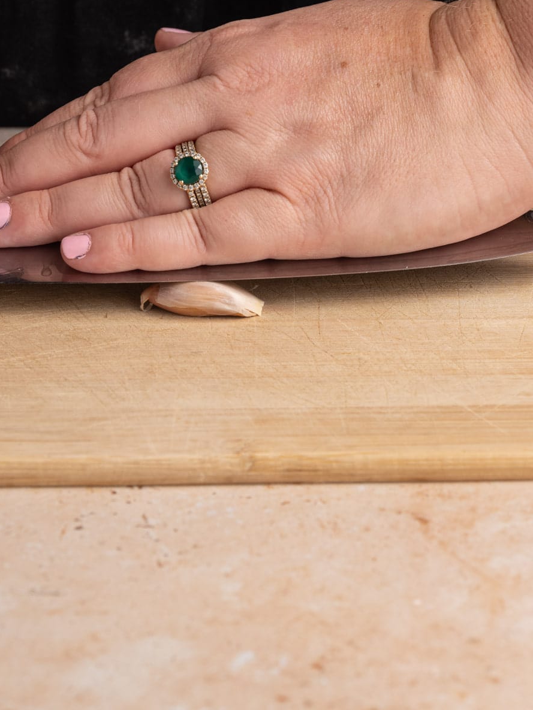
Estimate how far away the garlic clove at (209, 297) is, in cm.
86.3
